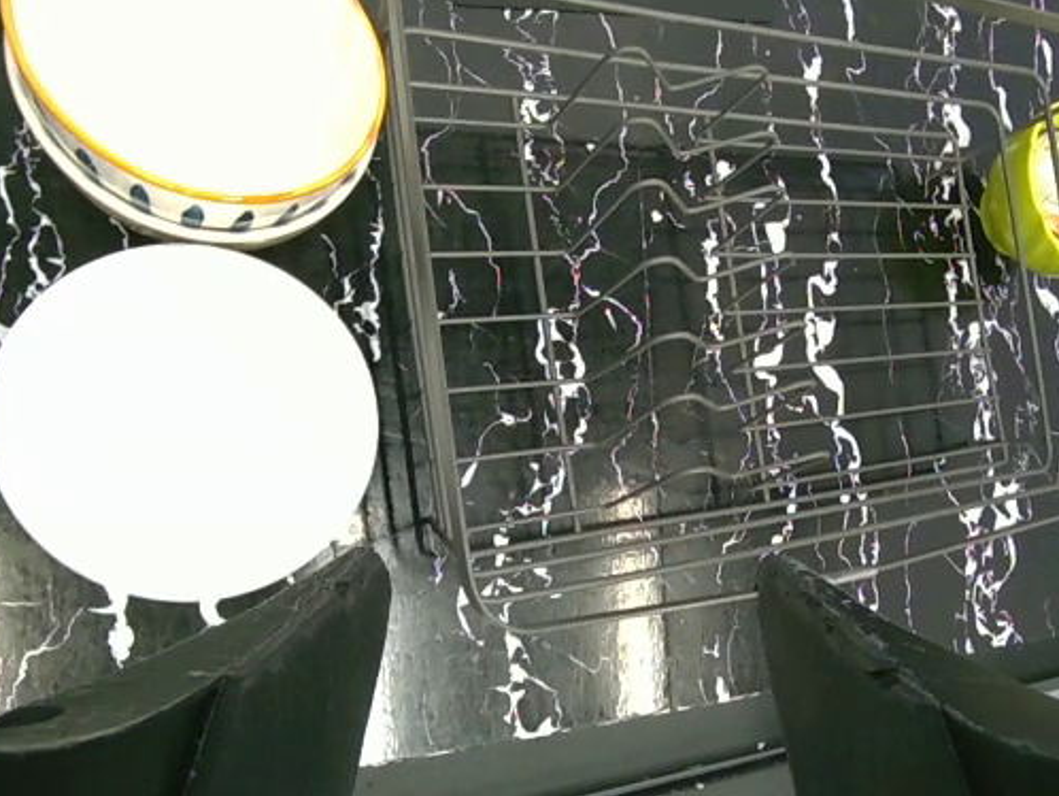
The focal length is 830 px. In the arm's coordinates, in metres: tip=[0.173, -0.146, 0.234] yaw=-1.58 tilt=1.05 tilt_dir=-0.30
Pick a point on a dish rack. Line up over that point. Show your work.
Dish rack: pixel (724, 328)
Spot straight below the gripper: (340, 560)
Error right in the image ≈ 0.197 m
Error up in the image ≈ 0.128 m
Image right, in the arm's axes = (cos(yaw), sin(yaw)) = (cos(-1.58), sin(-1.58)) = (-0.009, -1.000)
Image up, in the arm's axes = (-sin(yaw), cos(yaw)) = (1.000, -0.009)
Move = error right × image right + error up × image up = 0.197 × (-0.009, -1.000) + 0.128 × (1.000, -0.009) = (0.126, -0.198) m
Goal = tip + move = (0.173, -0.146) + (0.126, -0.198) = (0.299, -0.344) m
Distance to move = √(0.126² + (-0.198)²) = 0.235 m
Already lined up (within 0.02 m)? 0.235 ≥ 0.02, so no
